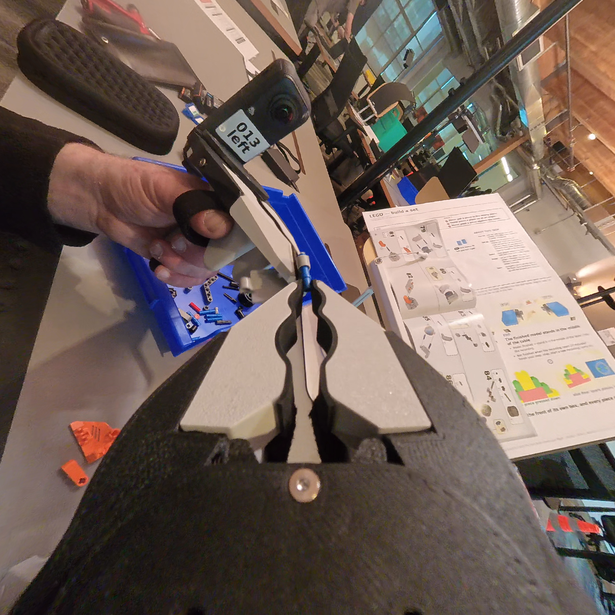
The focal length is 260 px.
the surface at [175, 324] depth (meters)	0.278
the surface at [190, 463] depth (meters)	0.056
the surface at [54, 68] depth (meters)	0.325
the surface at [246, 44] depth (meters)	1.025
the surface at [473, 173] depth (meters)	1.680
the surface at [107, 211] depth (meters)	0.206
